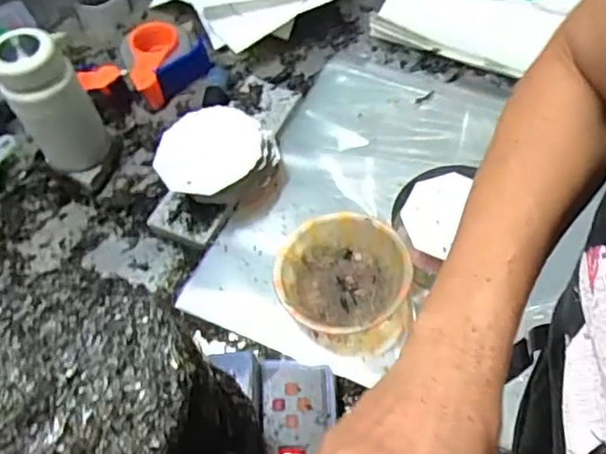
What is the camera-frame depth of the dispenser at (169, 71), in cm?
105.5
